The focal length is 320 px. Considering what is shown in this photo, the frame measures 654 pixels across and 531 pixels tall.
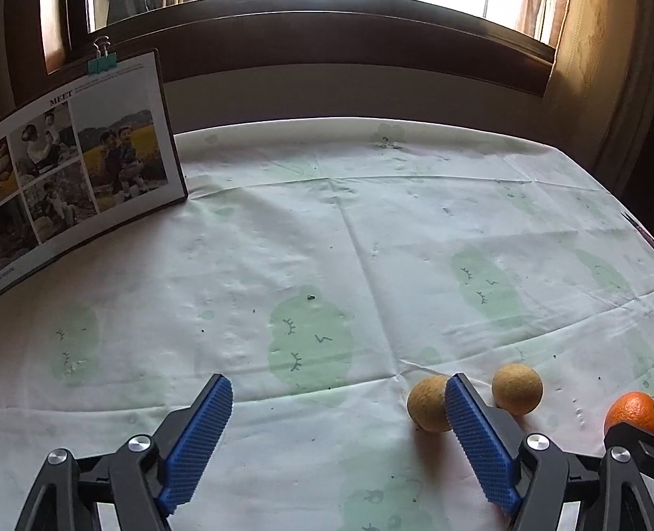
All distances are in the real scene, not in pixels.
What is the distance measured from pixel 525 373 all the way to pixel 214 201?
0.837ft

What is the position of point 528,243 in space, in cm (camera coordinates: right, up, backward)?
(17.2, 2.2, -23.4)

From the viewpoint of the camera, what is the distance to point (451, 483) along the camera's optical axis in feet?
0.357

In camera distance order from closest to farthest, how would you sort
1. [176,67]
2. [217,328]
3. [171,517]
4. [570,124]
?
[171,517] < [217,328] < [176,67] < [570,124]

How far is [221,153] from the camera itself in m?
0.314

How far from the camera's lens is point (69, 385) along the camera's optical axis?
0.131 metres

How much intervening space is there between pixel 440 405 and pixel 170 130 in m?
0.279

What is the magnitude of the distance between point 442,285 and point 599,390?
0.132 metres

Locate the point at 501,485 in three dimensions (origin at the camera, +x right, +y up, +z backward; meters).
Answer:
(0.044, -0.055, -0.057)

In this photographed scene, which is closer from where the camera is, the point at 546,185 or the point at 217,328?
the point at 217,328

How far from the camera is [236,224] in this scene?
0.768 feet

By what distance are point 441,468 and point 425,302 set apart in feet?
0.321

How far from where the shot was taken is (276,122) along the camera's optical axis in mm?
329

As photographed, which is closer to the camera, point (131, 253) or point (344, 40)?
point (131, 253)

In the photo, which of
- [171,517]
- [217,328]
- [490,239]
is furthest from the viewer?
[490,239]

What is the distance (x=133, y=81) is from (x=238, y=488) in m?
0.293

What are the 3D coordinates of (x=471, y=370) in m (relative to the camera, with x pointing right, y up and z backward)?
(0.077, -0.055, -0.151)

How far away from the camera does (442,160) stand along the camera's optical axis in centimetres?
33.1

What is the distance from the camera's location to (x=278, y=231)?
0.228 m

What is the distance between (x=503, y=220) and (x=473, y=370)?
0.164 metres

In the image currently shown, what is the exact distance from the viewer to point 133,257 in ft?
0.680

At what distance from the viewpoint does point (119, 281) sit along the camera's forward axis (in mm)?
190
